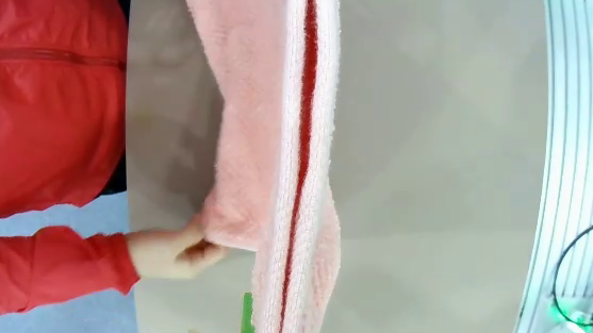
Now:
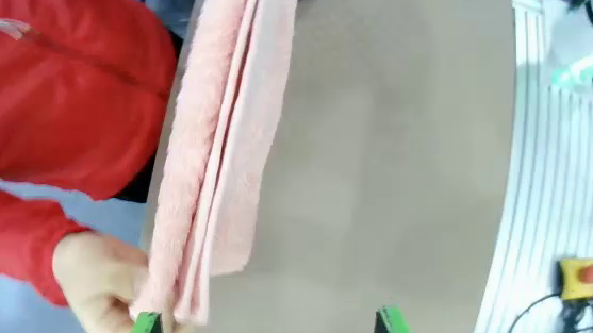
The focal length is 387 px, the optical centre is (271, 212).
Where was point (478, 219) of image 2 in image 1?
[523, 159]
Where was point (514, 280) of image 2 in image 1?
[558, 212]
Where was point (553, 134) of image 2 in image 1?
[583, 44]
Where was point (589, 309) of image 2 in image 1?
out of view
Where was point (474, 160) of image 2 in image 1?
[511, 88]
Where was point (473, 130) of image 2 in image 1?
[506, 52]
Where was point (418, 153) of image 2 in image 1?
[446, 87]
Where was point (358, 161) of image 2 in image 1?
[374, 106]
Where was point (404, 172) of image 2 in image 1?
[431, 113]
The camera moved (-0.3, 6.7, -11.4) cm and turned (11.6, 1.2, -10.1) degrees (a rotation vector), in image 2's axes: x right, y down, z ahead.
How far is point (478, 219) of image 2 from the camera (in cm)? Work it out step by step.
In image 1: (523, 159)
Lens distortion: too large to triangulate
Depth: about 56.7 cm
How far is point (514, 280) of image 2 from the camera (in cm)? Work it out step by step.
In image 1: (558, 212)
Lens distortion: too large to triangulate
Depth: about 67.7 cm
